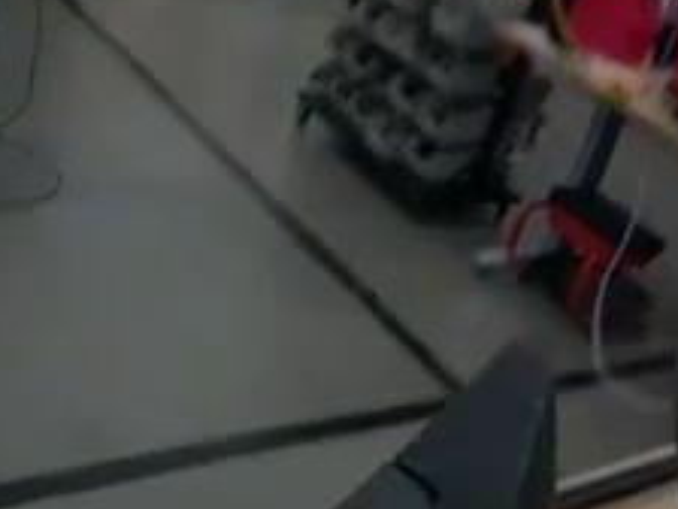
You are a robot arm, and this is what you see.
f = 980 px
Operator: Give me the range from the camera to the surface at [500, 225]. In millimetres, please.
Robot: around 3868 millimetres
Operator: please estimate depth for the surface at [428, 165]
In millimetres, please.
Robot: around 3727 millimetres
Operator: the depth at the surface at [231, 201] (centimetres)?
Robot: around 339.4 centimetres
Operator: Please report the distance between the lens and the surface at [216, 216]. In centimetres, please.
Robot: around 327.2 centimetres
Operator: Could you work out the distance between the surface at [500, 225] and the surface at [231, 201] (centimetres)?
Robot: around 110.1 centimetres
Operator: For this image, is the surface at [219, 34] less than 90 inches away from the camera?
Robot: no
